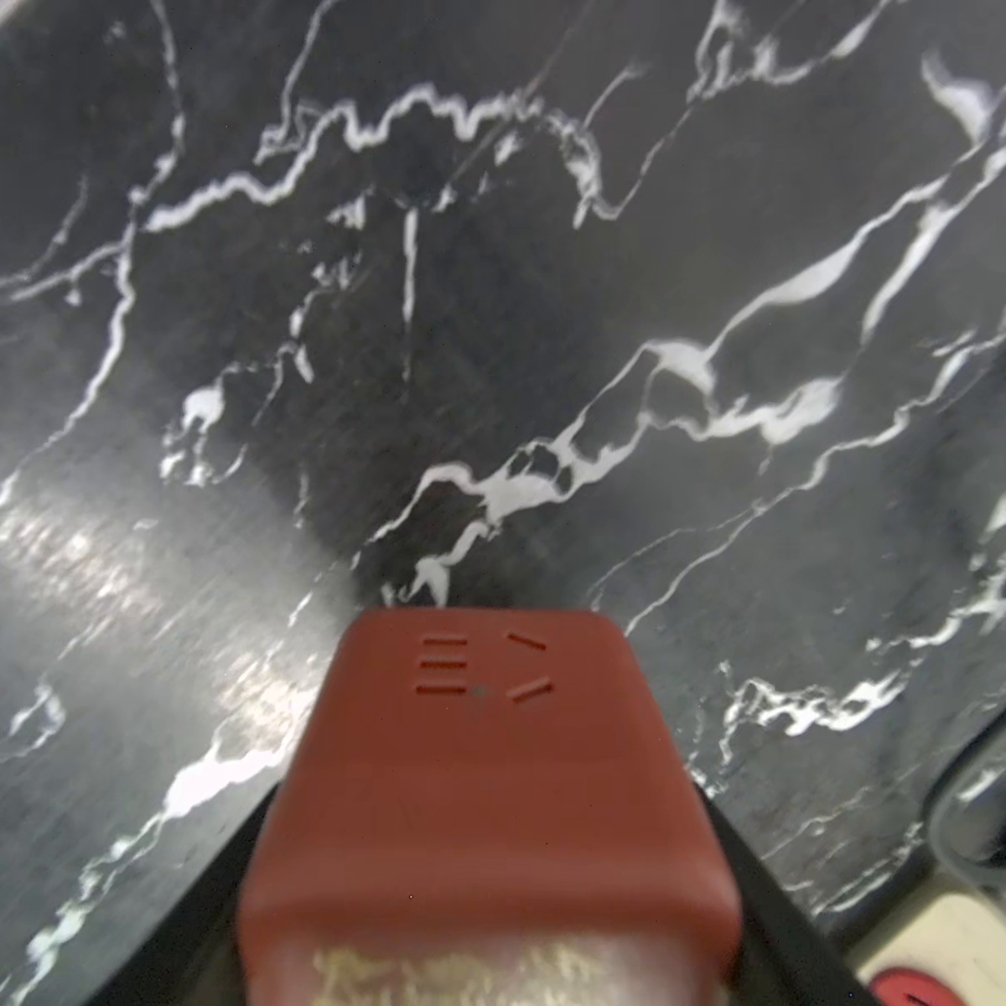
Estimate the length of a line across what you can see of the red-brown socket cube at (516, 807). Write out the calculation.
Physical span: about 5.0 cm
Edge pixels: (275, 807), (703, 807)
Apparent span = 703 - 275 = 428 px
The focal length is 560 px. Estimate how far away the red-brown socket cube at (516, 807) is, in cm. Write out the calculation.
Depth = focal length * physical span / apparent span = 560 * 5.0 / 428 = 6.5 cm
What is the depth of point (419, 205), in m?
0.097
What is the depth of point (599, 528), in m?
0.131
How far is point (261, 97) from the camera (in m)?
0.086
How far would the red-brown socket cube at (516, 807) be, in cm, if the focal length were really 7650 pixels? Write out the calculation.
Depth = focal length * physical span / apparent span = 7650 * 5.0 / 428 = 89.4 cm
